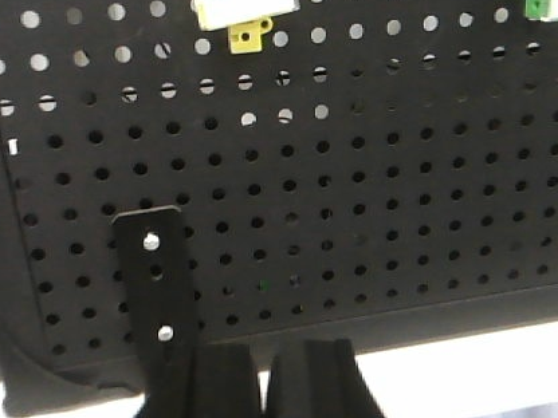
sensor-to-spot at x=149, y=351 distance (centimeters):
30.3
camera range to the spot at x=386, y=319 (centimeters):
32.8
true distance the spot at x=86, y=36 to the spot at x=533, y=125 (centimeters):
19.7
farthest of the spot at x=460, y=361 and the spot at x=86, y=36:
spot at x=460, y=361
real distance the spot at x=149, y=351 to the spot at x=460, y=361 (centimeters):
15.4
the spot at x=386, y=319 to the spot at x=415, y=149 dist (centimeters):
8.7
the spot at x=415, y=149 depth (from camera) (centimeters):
29.7
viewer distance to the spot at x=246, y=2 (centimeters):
24.7
